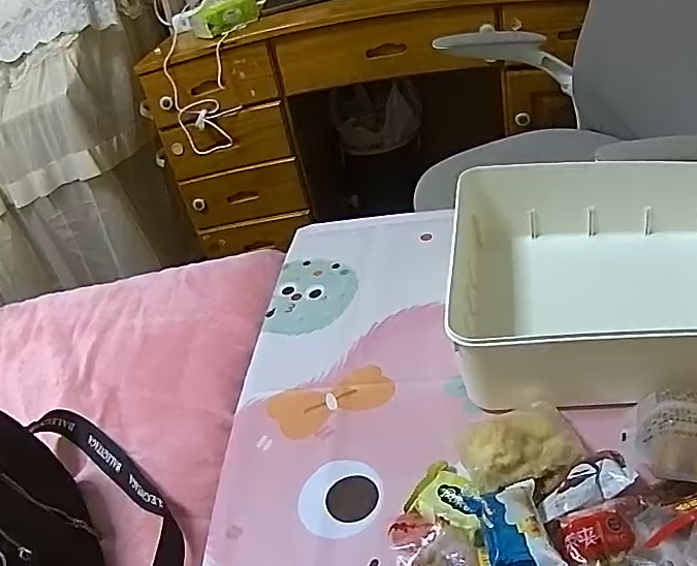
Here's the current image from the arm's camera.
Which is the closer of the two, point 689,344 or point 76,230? point 689,344
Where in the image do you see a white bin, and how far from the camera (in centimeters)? 645,282, 56.1cm
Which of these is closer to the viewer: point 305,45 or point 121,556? point 121,556
